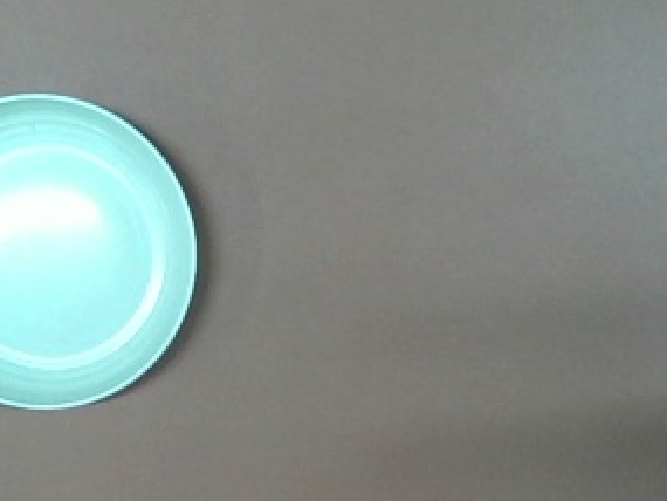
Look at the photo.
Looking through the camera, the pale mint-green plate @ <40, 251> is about 0.58 m away.
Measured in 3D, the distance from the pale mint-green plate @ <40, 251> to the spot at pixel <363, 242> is 0.21 m.
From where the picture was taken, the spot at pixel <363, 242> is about 0.60 m away.
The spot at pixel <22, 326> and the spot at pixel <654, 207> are 0.42 m apart.
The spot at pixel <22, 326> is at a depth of 0.58 m.
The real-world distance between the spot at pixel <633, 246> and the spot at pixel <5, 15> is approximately 0.43 m.
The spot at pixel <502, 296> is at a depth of 0.61 m.
